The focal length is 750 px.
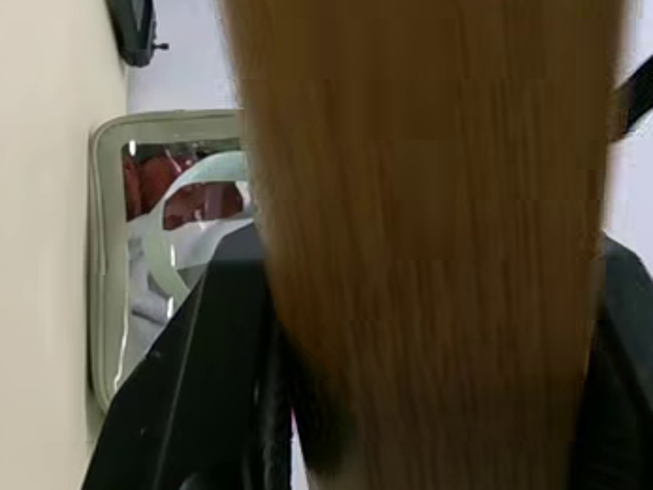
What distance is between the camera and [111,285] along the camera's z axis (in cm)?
52.8

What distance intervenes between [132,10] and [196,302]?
684 mm

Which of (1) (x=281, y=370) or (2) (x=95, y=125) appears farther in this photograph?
(2) (x=95, y=125)

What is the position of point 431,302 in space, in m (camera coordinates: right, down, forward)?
(0.009, 0.005, 0.063)

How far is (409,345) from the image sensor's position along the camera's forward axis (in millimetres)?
66

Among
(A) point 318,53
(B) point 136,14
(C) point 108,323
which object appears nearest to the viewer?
(A) point 318,53

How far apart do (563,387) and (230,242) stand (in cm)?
3.7

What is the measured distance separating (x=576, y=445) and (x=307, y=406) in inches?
1.02

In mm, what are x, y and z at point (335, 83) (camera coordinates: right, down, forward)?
(1, -12, 55)

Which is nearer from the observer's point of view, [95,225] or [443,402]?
[443,402]

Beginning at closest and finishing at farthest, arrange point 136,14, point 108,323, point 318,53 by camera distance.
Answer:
point 318,53 → point 108,323 → point 136,14

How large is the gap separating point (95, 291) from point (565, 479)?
481 mm

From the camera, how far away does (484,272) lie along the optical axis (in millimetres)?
61

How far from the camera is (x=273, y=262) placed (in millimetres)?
66

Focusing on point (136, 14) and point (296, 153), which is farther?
point (136, 14)

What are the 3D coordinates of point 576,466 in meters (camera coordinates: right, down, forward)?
(0.024, 0.021, 0.073)

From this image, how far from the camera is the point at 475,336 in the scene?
0.213 ft

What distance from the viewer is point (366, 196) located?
0.059m

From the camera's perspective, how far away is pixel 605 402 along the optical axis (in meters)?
0.065

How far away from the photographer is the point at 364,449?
7.4 centimetres

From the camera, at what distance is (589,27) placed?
0.173ft
